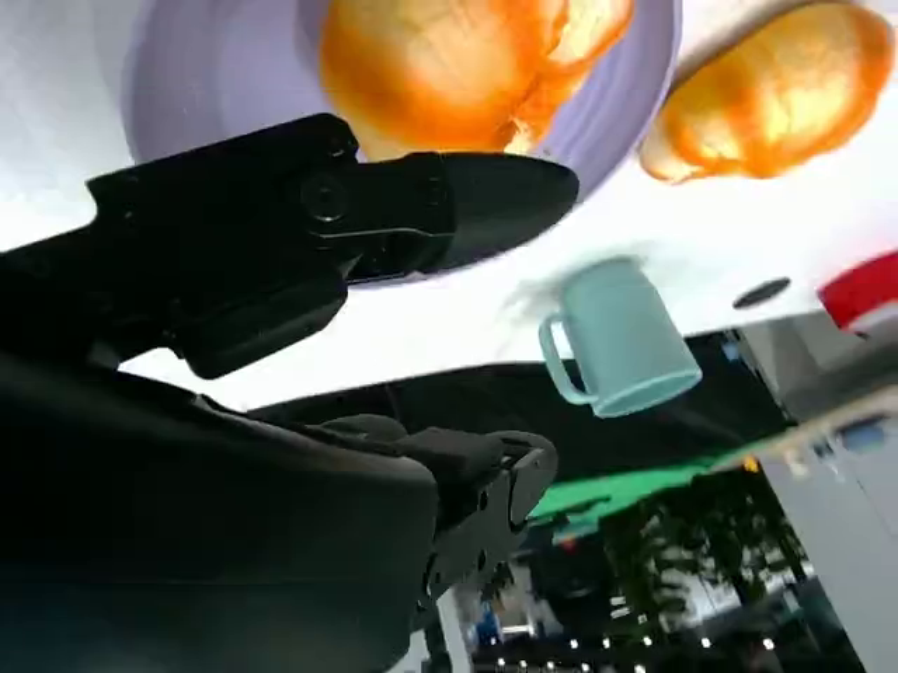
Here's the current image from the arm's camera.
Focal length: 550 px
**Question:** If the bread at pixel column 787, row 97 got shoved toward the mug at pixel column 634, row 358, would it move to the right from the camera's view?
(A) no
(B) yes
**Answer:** A

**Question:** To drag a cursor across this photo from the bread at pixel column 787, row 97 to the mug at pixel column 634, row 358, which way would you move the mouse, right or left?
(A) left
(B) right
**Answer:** A

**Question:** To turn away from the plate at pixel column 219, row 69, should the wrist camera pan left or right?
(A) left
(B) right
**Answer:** B

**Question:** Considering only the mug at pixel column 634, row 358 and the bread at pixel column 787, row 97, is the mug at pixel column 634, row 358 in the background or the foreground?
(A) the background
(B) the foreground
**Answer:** A

